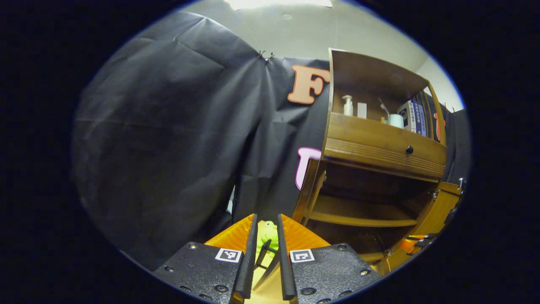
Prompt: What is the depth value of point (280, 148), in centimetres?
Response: 74.2 cm.

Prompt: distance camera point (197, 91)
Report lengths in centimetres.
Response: 46.3 cm.

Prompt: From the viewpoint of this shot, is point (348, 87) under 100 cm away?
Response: Yes.

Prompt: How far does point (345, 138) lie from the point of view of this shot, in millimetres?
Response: 326 mm.

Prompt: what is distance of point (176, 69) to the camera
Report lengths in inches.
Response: 12.9 in.

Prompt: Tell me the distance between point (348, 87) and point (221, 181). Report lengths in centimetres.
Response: 85.9 cm.

